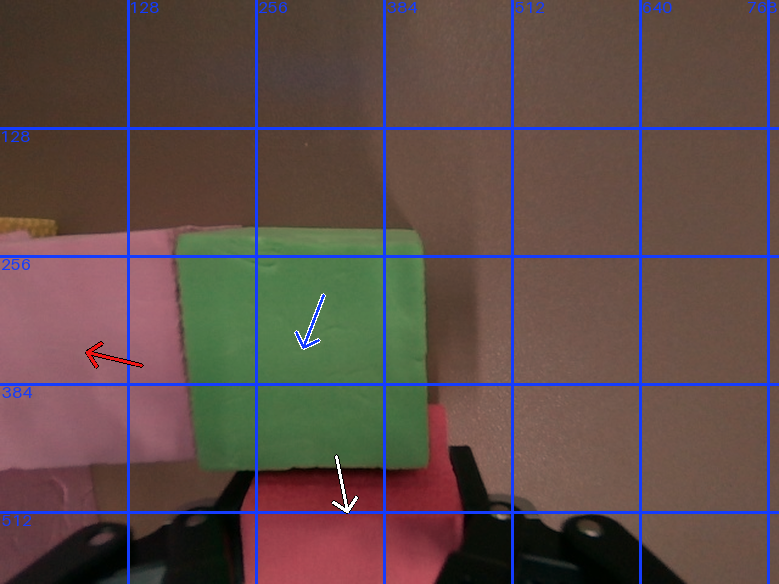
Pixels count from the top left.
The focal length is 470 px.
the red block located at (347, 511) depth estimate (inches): 4.8
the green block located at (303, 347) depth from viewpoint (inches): 4.5
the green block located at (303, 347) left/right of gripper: left
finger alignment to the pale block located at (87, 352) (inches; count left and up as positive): 2.6, 2.0
